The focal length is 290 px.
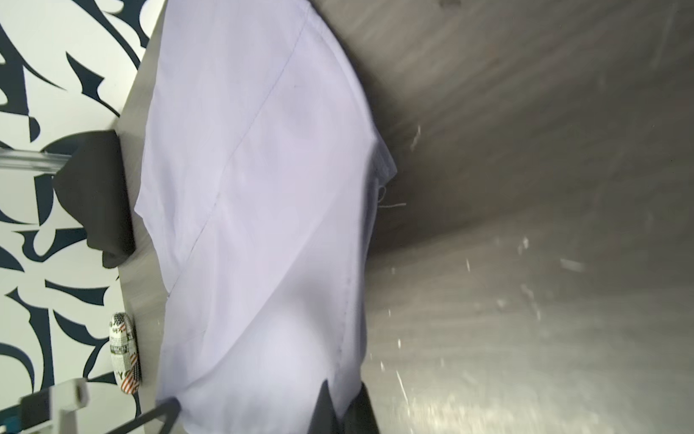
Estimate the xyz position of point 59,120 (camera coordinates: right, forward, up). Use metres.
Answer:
(-0.572, 0.575, 0.180)

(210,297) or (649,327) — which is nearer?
(649,327)

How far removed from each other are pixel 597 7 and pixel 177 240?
0.426 metres

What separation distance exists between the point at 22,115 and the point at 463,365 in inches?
32.18

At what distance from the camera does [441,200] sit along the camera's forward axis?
0.484ft

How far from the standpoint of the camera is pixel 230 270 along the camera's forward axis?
27.2 centimetres

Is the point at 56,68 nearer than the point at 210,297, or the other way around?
the point at 210,297

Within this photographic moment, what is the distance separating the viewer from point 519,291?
0.126 metres

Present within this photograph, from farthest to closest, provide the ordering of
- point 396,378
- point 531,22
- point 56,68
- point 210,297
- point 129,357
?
point 129,357
point 56,68
point 210,297
point 396,378
point 531,22

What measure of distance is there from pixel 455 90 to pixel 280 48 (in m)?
0.137

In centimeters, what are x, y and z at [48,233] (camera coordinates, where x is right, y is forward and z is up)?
(-68.0, 64.4, -3.6)

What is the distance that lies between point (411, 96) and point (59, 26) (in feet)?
1.801

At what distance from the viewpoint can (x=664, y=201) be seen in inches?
3.83

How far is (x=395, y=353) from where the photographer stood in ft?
0.555

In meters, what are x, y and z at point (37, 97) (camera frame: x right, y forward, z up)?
(-0.551, 0.516, 0.199)

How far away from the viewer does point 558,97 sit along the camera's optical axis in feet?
0.379

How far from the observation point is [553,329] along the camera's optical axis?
0.386ft

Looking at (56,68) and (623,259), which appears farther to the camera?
(56,68)

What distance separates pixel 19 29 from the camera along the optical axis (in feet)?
1.335

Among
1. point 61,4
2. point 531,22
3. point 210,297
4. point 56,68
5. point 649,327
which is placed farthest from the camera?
point 56,68

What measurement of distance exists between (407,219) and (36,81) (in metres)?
0.677

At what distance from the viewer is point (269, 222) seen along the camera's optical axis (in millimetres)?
225

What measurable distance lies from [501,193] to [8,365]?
2.950 feet
